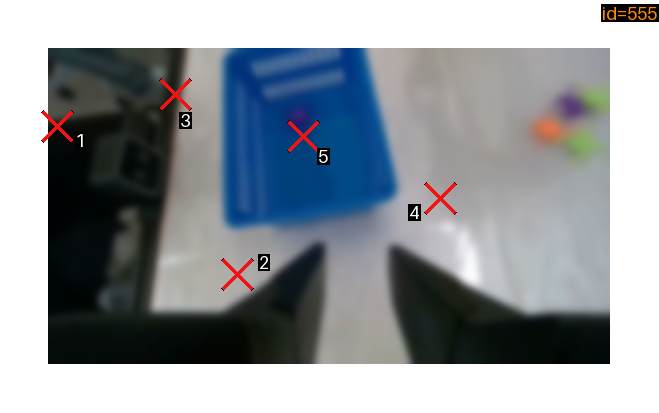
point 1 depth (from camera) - 21.2 inches
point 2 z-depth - 9.0 inches
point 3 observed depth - 12.2 inches
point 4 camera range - 8.8 inches
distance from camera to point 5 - 10.3 inches
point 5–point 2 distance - 5.3 inches
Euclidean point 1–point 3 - 16.7 inches
